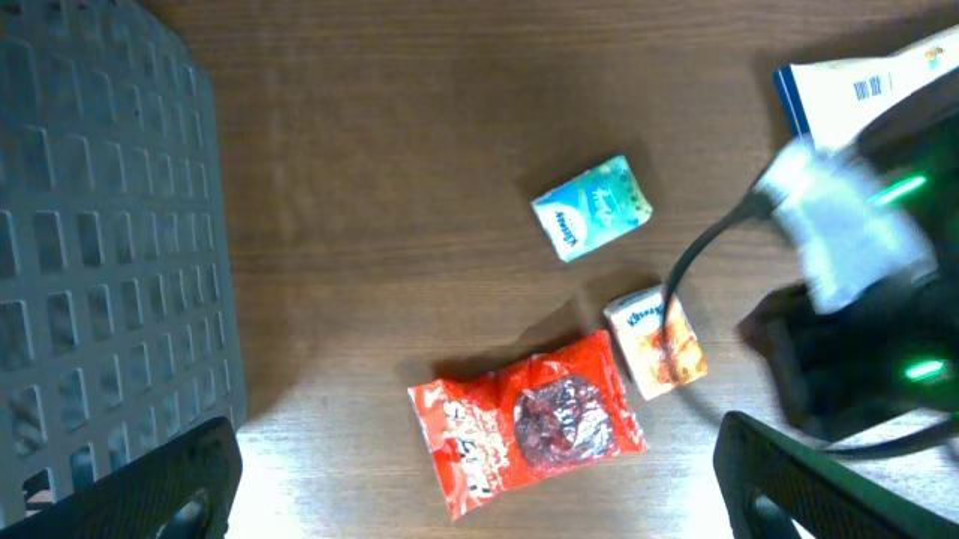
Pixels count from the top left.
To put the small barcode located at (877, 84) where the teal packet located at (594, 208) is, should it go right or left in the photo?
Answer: Left
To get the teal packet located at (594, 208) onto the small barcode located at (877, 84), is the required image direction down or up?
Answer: Up
